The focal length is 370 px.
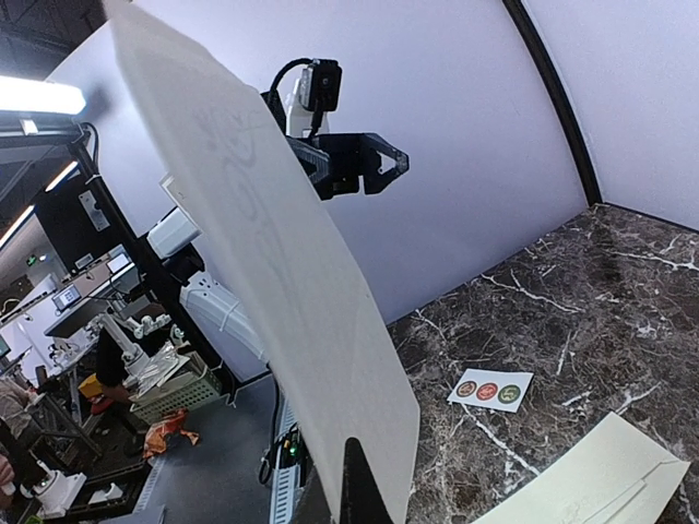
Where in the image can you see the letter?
(262,251)

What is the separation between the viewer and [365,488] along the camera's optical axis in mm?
68

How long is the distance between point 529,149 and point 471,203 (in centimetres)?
19.4

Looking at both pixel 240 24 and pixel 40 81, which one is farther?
pixel 240 24

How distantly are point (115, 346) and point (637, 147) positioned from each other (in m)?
1.77

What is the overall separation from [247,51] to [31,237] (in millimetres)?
5707

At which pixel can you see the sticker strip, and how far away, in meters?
[488,389], 0.478 meters

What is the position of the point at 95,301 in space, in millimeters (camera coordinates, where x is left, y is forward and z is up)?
(663, 868, -106)

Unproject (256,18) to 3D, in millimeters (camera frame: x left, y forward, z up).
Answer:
(171, 646, 504)

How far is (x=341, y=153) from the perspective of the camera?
394 millimetres

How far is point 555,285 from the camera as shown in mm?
592

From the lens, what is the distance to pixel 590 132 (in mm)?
681

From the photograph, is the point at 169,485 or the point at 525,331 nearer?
the point at 525,331

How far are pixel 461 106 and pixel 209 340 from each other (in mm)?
783

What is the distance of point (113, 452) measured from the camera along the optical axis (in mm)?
2560

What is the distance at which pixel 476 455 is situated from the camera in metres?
0.39

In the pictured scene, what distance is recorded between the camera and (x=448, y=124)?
72.8cm

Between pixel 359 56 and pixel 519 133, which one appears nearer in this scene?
pixel 359 56

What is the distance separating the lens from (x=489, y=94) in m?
0.71
